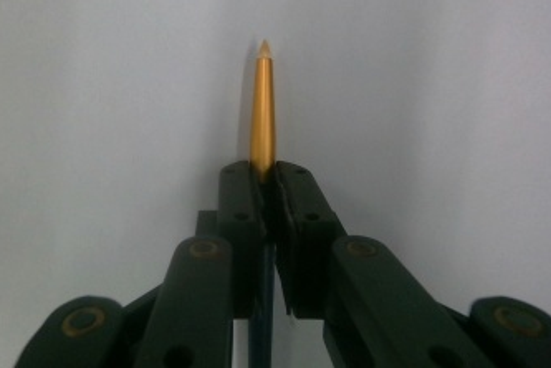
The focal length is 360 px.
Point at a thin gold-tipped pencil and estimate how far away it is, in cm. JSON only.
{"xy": [262, 111], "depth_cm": 10.5}
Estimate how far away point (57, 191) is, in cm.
10.5
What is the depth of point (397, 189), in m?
0.113
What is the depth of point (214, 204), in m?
0.108
